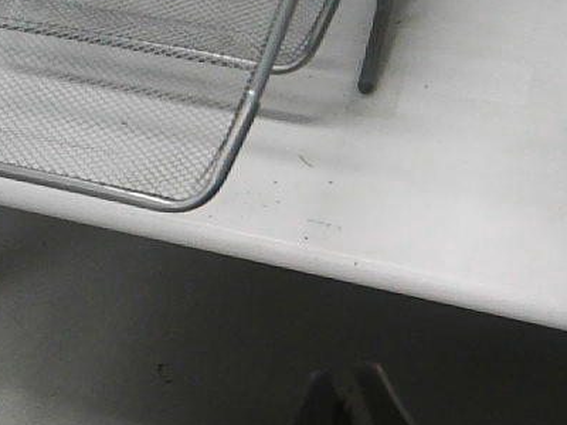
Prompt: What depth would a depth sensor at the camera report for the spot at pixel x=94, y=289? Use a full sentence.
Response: From the lens, the spot at pixel x=94, y=289 is about 126.2 cm away.

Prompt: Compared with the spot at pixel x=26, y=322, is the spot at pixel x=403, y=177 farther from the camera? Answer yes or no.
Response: no

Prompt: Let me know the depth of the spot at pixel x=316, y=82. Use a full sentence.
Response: The z-distance from the camera to the spot at pixel x=316, y=82 is 43.5 cm.

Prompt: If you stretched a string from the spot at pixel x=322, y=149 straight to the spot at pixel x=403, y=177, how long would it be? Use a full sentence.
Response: The actual distance between the spot at pixel x=322, y=149 and the spot at pixel x=403, y=177 is close to 5.1 cm.

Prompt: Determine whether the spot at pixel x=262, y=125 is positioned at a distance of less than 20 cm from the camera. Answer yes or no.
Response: no

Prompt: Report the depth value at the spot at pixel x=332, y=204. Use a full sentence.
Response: The camera is separated from the spot at pixel x=332, y=204 by 39.6 cm.

